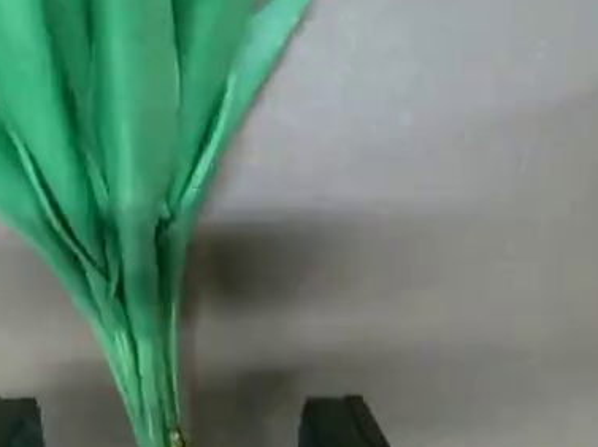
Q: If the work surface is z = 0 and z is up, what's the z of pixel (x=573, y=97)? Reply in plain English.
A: Measured up from the work surface, pixel (x=573, y=97) is at 0 mm.
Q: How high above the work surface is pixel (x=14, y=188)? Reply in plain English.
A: Relative to the work surface, the height of pixel (x=14, y=188) is 56 mm.
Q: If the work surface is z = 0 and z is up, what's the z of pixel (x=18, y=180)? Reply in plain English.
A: Pixel (x=18, y=180) is 56 mm above the work surface.
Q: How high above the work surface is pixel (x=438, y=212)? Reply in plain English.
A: Pixel (x=438, y=212) is 0 mm above the work surface.
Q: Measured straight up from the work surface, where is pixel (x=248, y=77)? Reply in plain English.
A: Relative to the work surface, the height of pixel (x=248, y=77) is 15 mm.
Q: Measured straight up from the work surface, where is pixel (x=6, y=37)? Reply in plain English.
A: Pixel (x=6, y=37) is 82 mm above the work surface.
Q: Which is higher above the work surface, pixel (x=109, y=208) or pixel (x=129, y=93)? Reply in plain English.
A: The one that's higher is pixel (x=129, y=93).
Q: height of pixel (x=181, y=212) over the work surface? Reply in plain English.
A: Relative to the work surface, the height of pixel (x=181, y=212) is 37 mm.
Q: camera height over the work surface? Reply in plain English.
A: The camera is 210 mm above the work surface.
